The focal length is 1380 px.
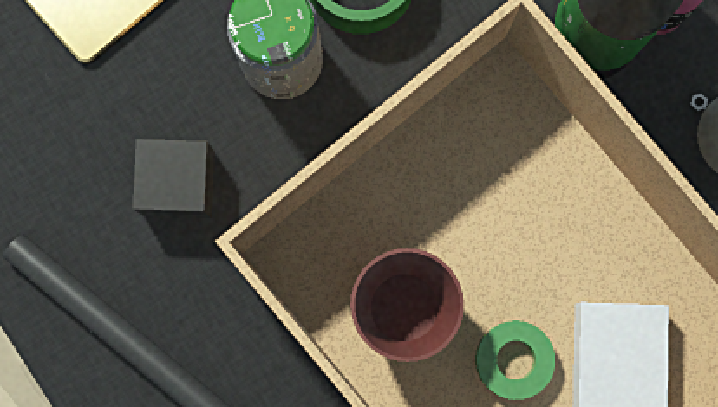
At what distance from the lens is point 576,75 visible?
105.5cm

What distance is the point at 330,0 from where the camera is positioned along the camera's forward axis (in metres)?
1.116

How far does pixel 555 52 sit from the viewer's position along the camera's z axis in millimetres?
1060

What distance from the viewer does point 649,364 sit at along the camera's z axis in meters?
1.094

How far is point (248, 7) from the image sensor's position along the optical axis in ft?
3.357

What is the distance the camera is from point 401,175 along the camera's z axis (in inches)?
45.13
